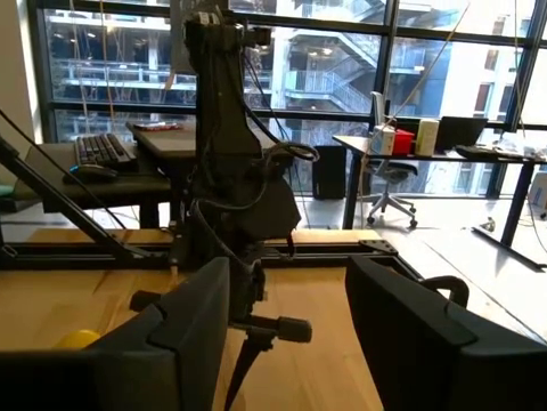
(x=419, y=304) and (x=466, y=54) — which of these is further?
(x=466, y=54)

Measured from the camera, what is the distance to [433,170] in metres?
3.81

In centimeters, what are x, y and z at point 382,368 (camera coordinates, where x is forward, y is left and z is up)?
(8.4, -2.5, -3.7)

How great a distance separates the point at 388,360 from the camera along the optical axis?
0.08 meters

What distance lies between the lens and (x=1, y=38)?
2723 millimetres

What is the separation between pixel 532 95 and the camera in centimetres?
378.3

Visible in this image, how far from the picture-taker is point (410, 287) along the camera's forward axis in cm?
8.4

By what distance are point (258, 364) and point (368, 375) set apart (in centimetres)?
13.5

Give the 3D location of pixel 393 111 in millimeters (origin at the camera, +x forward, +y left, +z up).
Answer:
(3688, -1184, 930)

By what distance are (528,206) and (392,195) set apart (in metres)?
1.32

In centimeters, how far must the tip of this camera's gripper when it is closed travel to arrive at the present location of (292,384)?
36.9

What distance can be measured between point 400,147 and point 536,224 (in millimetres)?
2145

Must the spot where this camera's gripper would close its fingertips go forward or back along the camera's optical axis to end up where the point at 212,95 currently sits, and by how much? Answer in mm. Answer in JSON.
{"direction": "forward", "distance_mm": 336}

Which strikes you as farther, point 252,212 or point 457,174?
point 457,174

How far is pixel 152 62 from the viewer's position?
3.25 m

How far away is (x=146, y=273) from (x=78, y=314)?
137 millimetres

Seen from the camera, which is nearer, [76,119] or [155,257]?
[155,257]

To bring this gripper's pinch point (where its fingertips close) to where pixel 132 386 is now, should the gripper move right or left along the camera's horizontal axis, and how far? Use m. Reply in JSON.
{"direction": "left", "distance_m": 0.022}

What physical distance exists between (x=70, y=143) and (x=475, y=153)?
233.0 cm

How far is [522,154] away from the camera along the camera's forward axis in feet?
8.24

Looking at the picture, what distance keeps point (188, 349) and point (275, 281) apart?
23.39 inches

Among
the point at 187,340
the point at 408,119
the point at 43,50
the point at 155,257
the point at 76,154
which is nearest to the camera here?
the point at 187,340

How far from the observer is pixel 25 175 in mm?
573

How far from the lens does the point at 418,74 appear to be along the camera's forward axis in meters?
3.61

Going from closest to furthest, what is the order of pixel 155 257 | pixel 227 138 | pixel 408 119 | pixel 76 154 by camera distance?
pixel 227 138 < pixel 155 257 < pixel 76 154 < pixel 408 119

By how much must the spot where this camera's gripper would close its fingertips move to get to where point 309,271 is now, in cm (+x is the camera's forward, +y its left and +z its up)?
(57.9, -6.0, -10.3)

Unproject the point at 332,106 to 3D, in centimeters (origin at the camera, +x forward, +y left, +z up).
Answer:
(361.0, -56.6, 95.9)
